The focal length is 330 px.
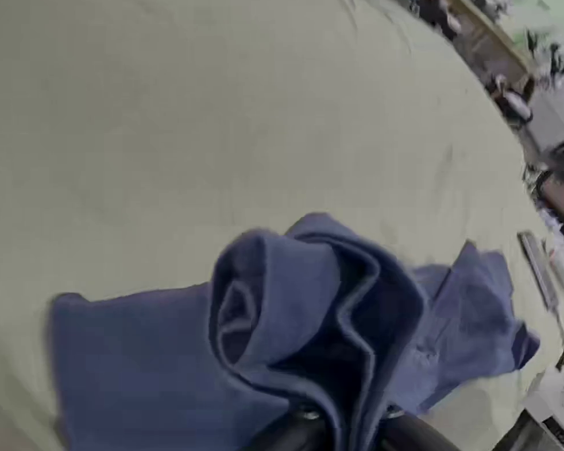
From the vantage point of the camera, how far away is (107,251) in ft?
0.628

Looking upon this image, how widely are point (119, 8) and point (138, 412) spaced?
387 mm

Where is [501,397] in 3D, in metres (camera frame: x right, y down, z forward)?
(0.263, 0.214, 0.301)

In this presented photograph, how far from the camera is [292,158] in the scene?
0.306 meters

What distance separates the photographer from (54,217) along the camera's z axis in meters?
0.182

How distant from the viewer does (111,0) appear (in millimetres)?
296

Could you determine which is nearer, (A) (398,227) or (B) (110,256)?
(B) (110,256)

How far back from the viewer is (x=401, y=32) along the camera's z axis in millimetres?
713

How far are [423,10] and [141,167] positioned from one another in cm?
457.2

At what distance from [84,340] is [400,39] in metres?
0.811

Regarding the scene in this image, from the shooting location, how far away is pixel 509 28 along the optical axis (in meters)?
3.505

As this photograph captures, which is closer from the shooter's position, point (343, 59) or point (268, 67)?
point (268, 67)

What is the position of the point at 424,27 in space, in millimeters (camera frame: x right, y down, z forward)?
(453, -696, 921)

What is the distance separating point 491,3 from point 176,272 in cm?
501.7

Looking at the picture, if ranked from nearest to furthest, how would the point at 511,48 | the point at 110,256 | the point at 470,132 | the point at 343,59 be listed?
1. the point at 110,256
2. the point at 343,59
3. the point at 470,132
4. the point at 511,48

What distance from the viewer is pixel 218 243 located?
0.231 meters

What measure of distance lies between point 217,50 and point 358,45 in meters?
0.304

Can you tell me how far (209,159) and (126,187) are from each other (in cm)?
7.2

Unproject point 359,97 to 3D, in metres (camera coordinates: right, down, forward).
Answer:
(0.103, -0.180, 0.427)

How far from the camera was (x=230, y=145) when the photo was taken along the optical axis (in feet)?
0.917

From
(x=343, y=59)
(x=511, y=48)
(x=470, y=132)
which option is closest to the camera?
(x=343, y=59)

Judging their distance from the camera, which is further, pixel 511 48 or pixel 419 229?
pixel 511 48

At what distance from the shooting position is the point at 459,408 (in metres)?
0.266
